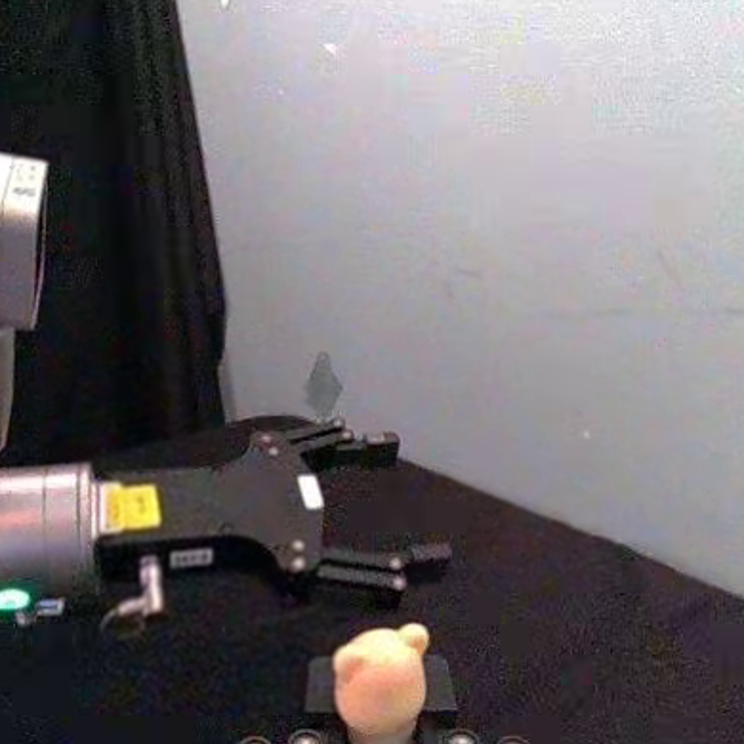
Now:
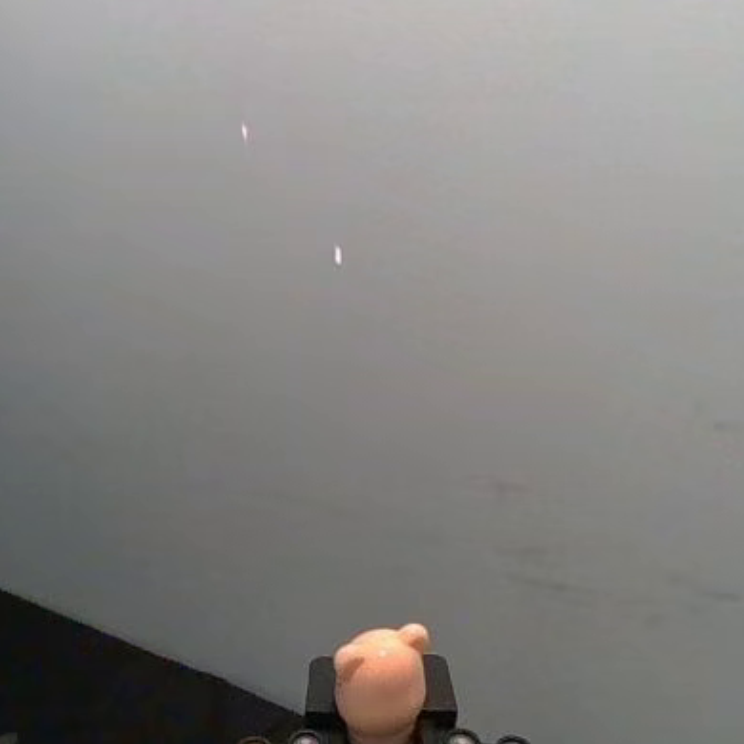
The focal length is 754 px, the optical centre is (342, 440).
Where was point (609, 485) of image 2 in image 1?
out of view
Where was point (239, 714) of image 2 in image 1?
[652, 585]
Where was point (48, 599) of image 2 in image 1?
[411, 453]
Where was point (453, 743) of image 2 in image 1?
on the gripper
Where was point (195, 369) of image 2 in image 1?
[619, 160]
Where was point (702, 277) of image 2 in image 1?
out of view
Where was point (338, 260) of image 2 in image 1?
out of view
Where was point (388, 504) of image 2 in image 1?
out of view
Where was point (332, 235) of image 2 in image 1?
out of view
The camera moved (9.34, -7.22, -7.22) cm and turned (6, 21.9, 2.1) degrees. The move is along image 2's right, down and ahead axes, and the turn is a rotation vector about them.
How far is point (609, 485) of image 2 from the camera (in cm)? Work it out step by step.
Same point in image 1: out of view, so can't triangulate
Estimated depth ≈ 44.6 cm
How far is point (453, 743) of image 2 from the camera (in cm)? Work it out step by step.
Same point in image 1: it moves with the camera, so can't triangulate
Estimated depth ≈ 13.4 cm
